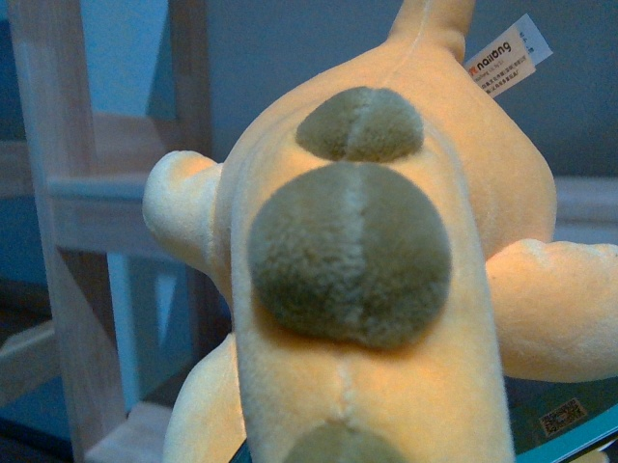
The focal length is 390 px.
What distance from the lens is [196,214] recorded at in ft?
0.416

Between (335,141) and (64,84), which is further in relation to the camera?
(64,84)

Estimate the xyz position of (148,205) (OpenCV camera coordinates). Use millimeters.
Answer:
(-61, -11, 145)

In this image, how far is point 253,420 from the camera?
0.059 m

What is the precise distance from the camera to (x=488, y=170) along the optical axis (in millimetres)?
113

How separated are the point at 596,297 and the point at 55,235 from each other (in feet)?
1.585

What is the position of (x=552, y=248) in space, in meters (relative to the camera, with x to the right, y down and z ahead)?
(0.074, 0.004, 0.116)

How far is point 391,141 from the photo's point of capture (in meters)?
0.063

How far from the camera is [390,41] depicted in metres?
0.149

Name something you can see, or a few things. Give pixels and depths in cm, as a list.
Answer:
- plush animal [387, 289]: 5.3 cm

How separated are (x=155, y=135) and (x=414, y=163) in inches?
21.07

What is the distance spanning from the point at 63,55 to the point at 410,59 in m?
0.409

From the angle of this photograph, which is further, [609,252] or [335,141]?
[609,252]

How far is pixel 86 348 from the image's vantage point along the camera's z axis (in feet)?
1.565

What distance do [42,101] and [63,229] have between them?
5.24 inches

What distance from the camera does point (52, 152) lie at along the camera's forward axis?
40.7 centimetres

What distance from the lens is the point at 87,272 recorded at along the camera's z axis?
46.6 cm

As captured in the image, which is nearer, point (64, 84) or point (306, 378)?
point (306, 378)
